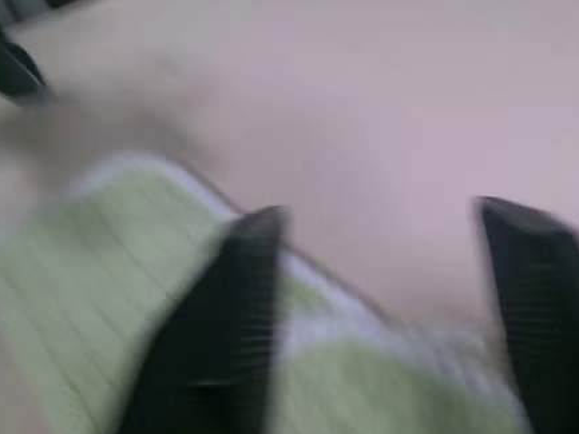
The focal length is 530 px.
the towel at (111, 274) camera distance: 26.3 centimetres.
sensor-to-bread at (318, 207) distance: Not visible.
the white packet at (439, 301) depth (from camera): No white packet in view.
